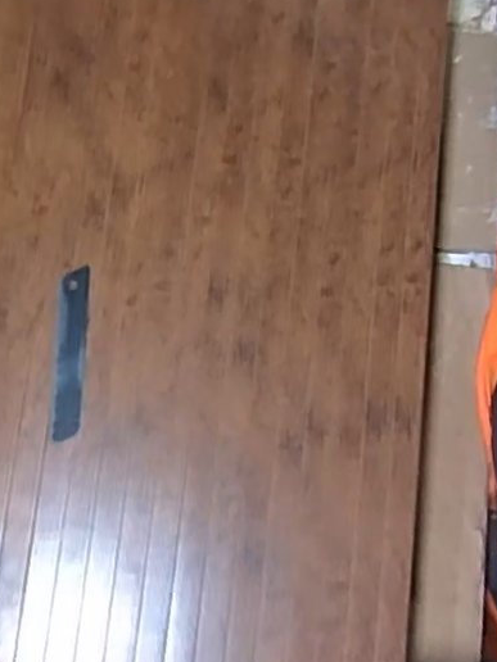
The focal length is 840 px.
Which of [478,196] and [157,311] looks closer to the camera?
[157,311]

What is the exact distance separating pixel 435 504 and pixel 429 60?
26.9cm

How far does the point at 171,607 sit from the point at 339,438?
128 millimetres

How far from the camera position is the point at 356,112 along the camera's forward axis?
0.501m

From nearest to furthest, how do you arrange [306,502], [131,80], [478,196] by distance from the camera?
[306,502]
[131,80]
[478,196]

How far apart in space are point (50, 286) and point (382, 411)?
199mm

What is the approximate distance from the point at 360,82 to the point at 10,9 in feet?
0.703

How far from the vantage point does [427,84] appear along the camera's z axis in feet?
1.687

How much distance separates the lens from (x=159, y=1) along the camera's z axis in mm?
518

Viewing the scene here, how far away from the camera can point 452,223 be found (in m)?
0.555

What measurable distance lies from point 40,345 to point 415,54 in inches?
11.14

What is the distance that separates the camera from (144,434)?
464mm

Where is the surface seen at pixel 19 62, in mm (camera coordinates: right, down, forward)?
(-136, -160, 494)

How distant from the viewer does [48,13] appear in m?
0.504

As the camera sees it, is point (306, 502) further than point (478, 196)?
No

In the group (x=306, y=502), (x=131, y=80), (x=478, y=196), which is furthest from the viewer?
(x=478, y=196)

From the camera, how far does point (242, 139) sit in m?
0.495

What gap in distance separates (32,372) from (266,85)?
0.217m

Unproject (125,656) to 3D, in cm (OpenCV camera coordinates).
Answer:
(-6.5, 17.2, 44.3)

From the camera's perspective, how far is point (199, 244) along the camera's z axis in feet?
1.589

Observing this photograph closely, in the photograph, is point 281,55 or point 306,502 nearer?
point 306,502

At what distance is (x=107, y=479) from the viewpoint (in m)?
0.458

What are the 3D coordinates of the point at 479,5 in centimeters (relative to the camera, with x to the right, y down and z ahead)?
(16.0, -22.6, 59.2)
